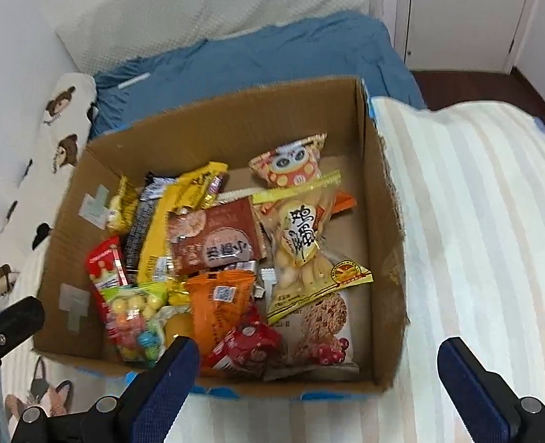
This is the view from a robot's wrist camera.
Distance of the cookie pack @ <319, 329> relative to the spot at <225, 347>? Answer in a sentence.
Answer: A string stretched from the spot at <225, 347> to the cookie pack @ <319, 329> would measure 8.4 centimeters.
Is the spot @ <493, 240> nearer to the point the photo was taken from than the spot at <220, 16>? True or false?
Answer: True
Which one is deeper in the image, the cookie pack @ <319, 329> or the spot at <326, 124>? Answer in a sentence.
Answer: Looking at the spot at <326, 124> and the cookie pack @ <319, 329>, the one further back is the spot at <326, 124>.
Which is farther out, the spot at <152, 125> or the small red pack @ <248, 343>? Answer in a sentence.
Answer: Of the spot at <152, 125> and the small red pack @ <248, 343>, the camera is farther from the spot at <152, 125>.
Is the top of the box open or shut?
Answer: The top of the box is open.
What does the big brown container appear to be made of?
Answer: It appears to be made of cardboard.
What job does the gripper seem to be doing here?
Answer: It seems to be picking packets out of a box or putting them into it, though no packet is in its grip at the moment.
